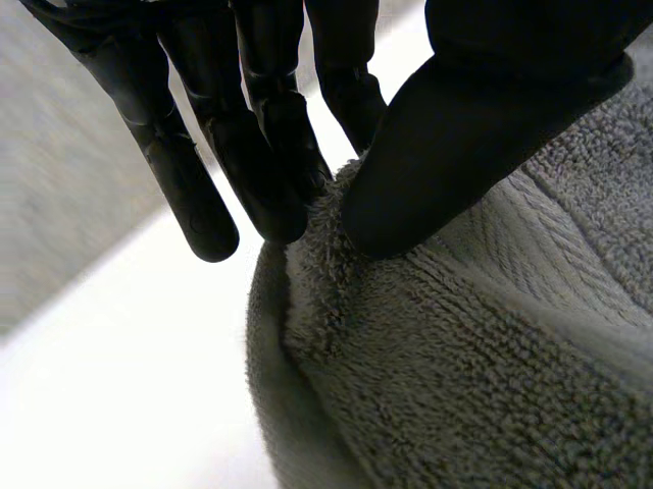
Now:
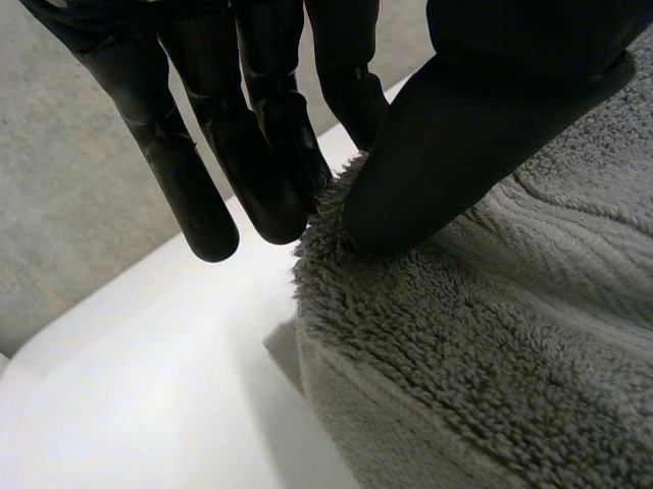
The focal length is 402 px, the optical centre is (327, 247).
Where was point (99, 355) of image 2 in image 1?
out of view
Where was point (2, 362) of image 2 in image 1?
out of view
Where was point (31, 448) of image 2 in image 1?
out of view
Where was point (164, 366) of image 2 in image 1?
out of view
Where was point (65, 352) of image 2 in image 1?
out of view
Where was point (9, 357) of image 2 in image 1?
out of view
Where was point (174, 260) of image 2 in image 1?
[21, 354]
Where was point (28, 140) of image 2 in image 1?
out of view
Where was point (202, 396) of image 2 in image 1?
out of view
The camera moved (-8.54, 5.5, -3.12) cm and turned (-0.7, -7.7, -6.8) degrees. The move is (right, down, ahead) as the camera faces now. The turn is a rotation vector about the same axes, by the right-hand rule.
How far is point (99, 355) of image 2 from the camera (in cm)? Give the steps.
In image 1: out of view, so can't triangulate
Depth ≈ 38.2 cm
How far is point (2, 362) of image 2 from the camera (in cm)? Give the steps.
In image 1: out of view, so can't triangulate
Depth ≈ 49.4 cm
